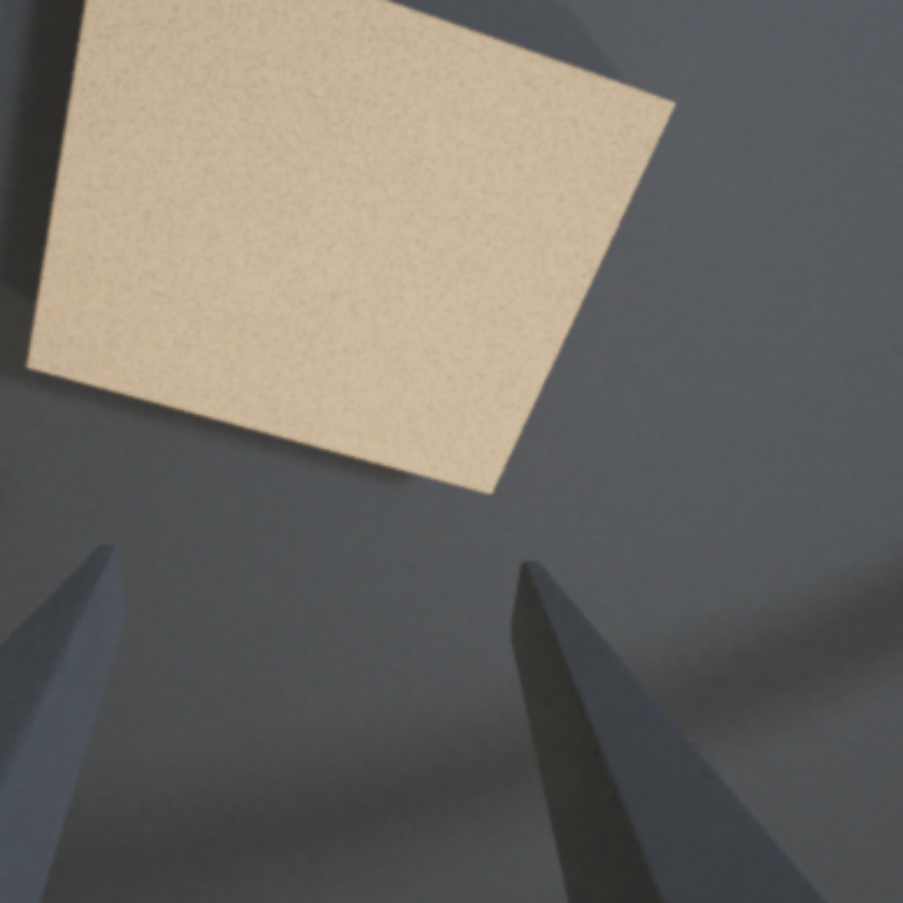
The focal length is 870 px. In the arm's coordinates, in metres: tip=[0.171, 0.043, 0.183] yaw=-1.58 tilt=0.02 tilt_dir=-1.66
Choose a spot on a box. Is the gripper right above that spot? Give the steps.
Box: pixel (322, 205)
Where the gripper would land: (322, 248)
Offset right in the image ~ -0.001 m
Offset up in the image ~ 0.015 m
Image right, in the arm's axes = (cos(yaw), sin(yaw)) = (cos(-1.58), sin(-1.58)) = (-0.009, -1.000)
Image up, in the arm's axes = (-sin(yaw), cos(yaw)) = (1.000, -0.009)
Move = offset right * image right + offset up * image up = -0.001 * (-0.009, -1.000) + 0.015 * (1.000, -0.009) = (0.015, 0.001) m
New position = tip + move = (0.171, 0.043) + (0.015, 0.001) = (0.186, 0.044) m
Distance to move = sqrt(0.015**2 + 0.001**2) = 0.015 m
Lined up (within 0.02 m)? 0.015 < 0.02, so yes
